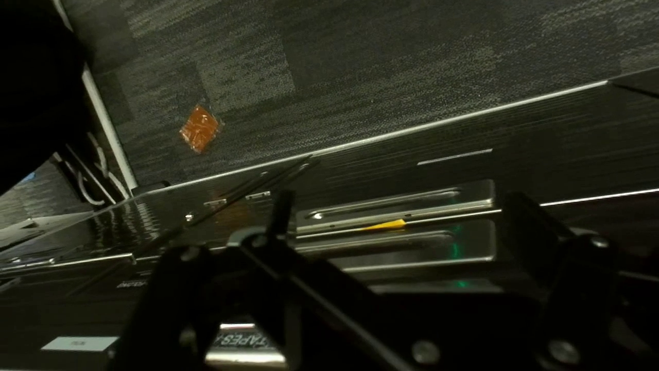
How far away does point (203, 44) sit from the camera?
1.08 m

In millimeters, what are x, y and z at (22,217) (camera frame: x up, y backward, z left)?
(-135, -1659, 1349)

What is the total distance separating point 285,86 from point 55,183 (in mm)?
1113

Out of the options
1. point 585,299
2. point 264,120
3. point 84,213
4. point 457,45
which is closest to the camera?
point 585,299

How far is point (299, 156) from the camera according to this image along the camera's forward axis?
3.407ft

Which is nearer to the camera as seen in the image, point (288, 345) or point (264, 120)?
point (288, 345)

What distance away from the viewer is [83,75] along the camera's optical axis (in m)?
1.26

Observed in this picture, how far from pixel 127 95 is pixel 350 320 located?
1375 mm

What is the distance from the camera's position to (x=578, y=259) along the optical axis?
0.327 feet

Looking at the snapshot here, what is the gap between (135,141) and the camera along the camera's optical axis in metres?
1.28

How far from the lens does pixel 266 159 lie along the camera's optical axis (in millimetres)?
1113

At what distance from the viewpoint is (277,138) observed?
108.1 centimetres

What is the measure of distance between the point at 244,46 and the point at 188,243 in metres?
0.71

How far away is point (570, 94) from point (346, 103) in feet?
1.61

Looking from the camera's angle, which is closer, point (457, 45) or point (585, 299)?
point (585, 299)

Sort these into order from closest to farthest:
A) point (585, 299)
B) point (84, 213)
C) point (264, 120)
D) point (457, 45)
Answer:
1. point (585, 299)
2. point (457, 45)
3. point (264, 120)
4. point (84, 213)

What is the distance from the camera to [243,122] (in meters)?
1.11

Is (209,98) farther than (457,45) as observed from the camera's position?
Yes

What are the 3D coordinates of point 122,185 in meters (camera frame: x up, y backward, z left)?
(0.004, -1.341, 0.739)

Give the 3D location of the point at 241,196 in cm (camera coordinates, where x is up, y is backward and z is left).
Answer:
(-1.8, -73.0, 17.2)

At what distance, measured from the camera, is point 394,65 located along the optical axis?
906 millimetres

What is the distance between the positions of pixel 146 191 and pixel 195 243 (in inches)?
36.19

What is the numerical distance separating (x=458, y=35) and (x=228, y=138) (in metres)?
0.69
